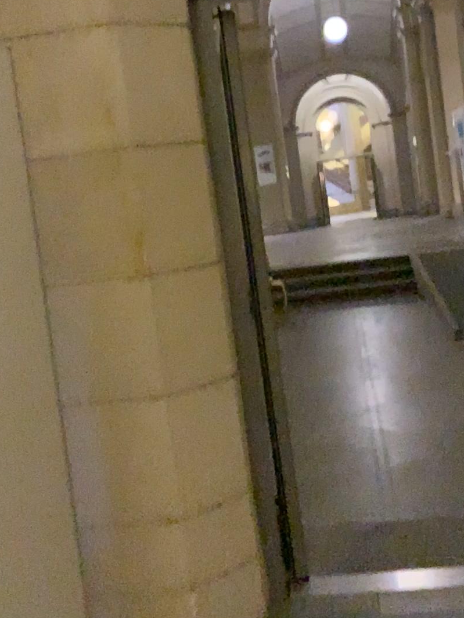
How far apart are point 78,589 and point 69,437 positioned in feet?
1.51

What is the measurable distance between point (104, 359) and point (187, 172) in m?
0.67

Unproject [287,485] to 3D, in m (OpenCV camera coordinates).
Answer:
(0.25, 0.79, 4.29)

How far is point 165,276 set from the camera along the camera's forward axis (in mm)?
3031

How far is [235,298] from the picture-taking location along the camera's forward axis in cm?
330

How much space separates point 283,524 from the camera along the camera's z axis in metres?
3.61

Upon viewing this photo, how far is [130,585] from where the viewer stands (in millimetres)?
3096

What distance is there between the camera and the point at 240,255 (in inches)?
132

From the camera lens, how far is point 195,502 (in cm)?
310

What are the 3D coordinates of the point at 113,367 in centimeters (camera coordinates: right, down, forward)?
(-38, 19, 299)

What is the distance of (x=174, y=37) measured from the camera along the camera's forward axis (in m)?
3.03

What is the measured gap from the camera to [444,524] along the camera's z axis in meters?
3.88

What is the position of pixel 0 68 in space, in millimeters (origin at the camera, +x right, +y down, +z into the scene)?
(-649, -673, 2554)

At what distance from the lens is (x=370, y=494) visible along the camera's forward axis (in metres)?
4.32
